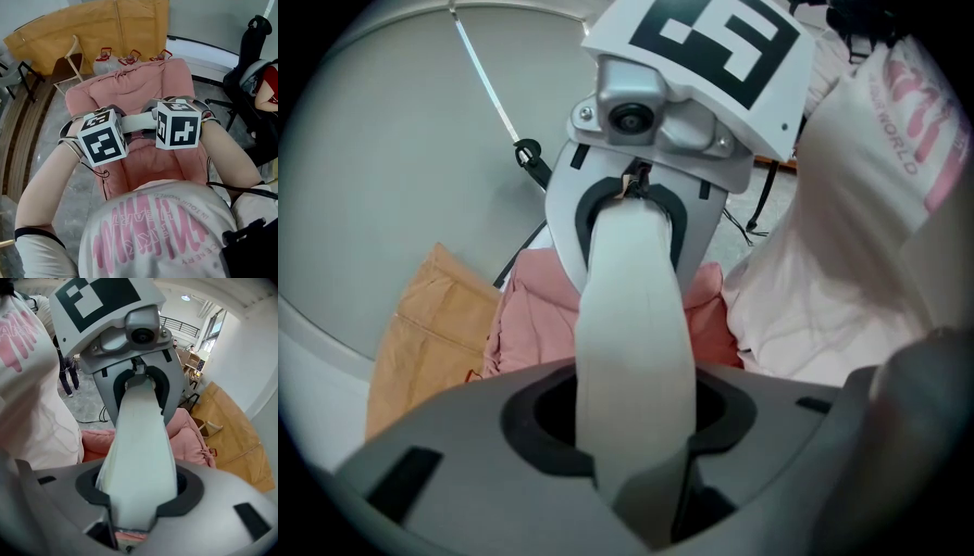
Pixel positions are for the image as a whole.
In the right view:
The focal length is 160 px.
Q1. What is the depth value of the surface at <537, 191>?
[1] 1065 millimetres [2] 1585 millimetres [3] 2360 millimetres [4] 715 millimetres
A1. [1]

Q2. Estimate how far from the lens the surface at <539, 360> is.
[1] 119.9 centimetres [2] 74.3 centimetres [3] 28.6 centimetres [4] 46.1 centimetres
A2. [3]

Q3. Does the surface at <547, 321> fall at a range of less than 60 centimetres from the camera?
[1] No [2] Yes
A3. [2]

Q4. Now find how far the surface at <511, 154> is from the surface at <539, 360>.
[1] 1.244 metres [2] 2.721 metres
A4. [1]

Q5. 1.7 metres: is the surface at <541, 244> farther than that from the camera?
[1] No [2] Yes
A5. [1]

